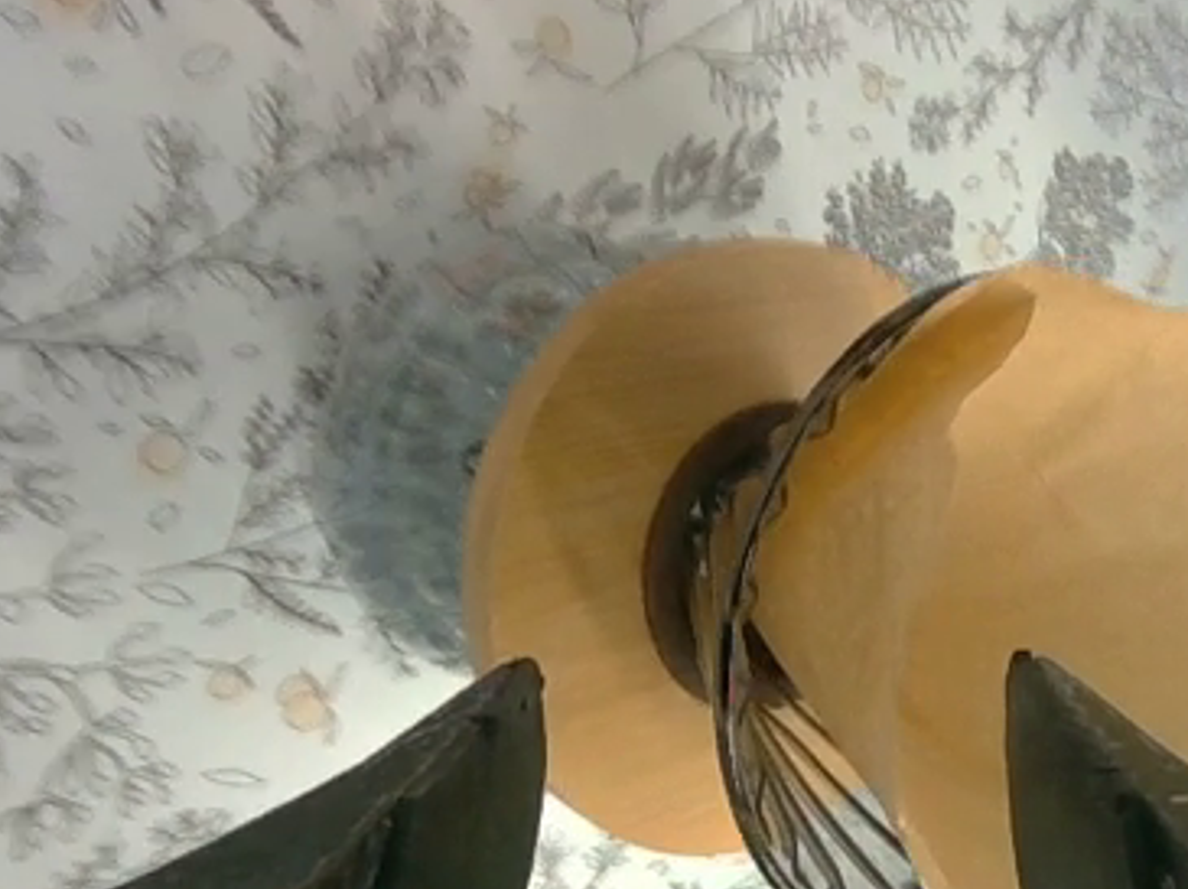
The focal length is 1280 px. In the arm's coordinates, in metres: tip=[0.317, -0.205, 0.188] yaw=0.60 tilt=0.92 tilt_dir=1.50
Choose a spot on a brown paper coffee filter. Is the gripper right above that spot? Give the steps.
Brown paper coffee filter: at (851, 545)
Going straight down, the gripper lands at: (468, 572)
Offset right in the picture ≈ 0.022 m
Offset up in the picture ≈ 0.013 m
Picture right, in the arm's axes = (cos(yaw), sin(yaw)) = (cos(0.60), sin(0.60)) = (0.825, 0.565)
Picture up, in the arm's axes = (-sin(yaw), cos(yaw)) = (-0.565, 0.825)
Move = offset right · picture right + offset up · picture up = 0.022 · (0.825, 0.565) + 0.013 · (-0.565, 0.825) = (0.011, 0.023) m
New position = tip + move = (0.317, -0.205) + (0.011, 0.023) = (0.328, -0.182) m
Distance to move = √(0.011² + 0.023²) = 0.025 m
Lined up (within 0.02 m)? 0.025 ≥ 0.02, so no
